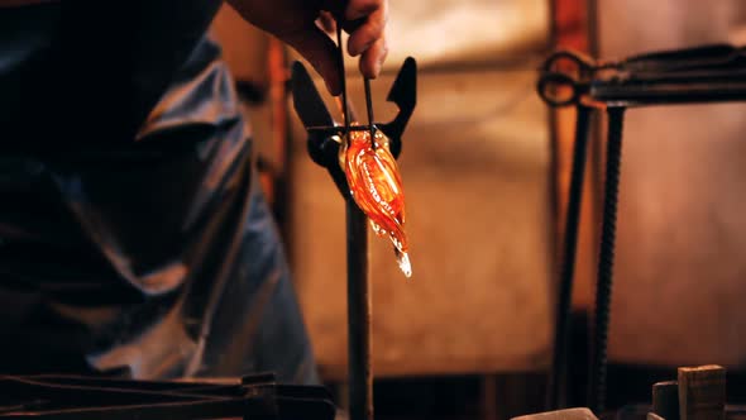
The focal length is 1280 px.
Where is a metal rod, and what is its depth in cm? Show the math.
Pixel: (607, 262)
Edge pixels: (597, 414), (617, 108)
Apparent size = √((617 − 597)² + (414 − 108)²) = 307 px
Actual size ≈ 39.0 cm
Depth = focal length × actual size / apparent size = 1280 × 39.0 / 307 = 162.6 cm
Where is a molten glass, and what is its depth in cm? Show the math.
Pixel: (377, 189)
Edge pixels: (355, 130), (410, 276)
Apparent size = √((410 − 355)² + (276 − 130)²) = 156 px
Actual size ≈ 14.2 cm
Depth = focal length × actual size / apparent size = 1280 × 14.2 / 156 = 116.5 cm
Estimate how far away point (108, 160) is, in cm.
178.5
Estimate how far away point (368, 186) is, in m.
1.162
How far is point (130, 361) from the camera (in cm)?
175.1
